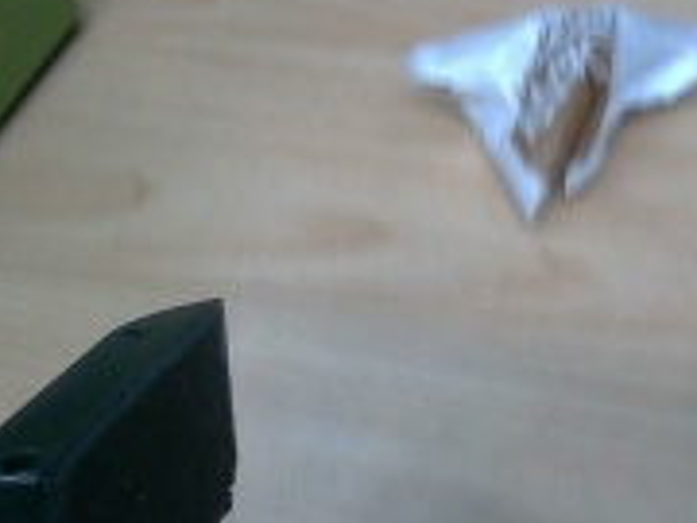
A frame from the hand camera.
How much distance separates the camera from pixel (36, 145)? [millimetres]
Maybe 190 millimetres.

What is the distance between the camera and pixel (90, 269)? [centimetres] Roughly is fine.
16 centimetres, roughly.

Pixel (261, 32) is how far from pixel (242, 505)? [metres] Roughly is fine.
About 0.12 metres.

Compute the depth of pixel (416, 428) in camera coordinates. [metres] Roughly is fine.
Maybe 0.13 metres.

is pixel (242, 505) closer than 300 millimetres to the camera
yes

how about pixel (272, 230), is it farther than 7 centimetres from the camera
yes

